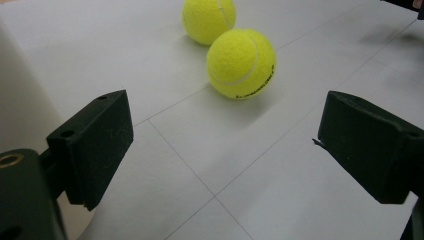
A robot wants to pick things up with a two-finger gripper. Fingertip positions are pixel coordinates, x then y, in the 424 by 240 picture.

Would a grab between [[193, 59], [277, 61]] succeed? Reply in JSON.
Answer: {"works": true}

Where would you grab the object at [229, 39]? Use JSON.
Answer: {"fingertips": [[200, 76], [283, 72]]}

